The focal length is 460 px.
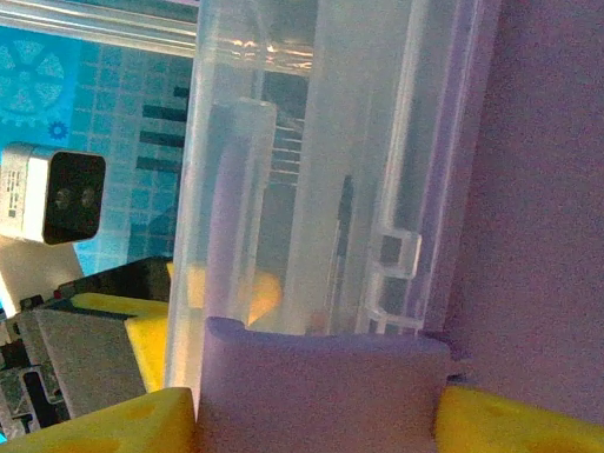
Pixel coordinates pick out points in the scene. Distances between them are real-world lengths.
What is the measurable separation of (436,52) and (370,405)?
0.226 ft

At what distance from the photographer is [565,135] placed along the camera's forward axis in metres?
0.10

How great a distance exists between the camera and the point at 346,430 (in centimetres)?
8.4

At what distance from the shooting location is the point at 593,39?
98 millimetres

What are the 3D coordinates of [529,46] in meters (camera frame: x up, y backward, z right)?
(0.038, -0.098, 0.049)

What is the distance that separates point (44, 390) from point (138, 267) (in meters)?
0.09

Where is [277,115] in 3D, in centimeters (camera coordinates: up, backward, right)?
(2.4, -10.2, -0.5)

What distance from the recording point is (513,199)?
0.10 metres

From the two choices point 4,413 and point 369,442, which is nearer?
point 369,442

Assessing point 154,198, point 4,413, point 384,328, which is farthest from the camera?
point 154,198

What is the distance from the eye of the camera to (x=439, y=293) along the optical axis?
0.09 metres

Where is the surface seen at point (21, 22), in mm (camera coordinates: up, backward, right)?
(310, -711, -426)

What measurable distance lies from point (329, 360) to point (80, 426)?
0.04 metres

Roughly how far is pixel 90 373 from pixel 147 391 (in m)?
0.02

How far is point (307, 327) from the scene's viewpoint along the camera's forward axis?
4.09 inches

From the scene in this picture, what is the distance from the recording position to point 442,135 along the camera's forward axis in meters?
0.09

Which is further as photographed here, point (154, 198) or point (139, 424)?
point (154, 198)

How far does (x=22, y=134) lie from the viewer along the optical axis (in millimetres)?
714

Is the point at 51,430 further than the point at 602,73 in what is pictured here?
No

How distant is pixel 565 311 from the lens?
10.0cm

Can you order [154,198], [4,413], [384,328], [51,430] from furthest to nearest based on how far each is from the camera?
[154,198]
[4,413]
[384,328]
[51,430]

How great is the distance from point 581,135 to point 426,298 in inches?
1.94

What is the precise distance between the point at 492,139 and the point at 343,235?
3.8 centimetres
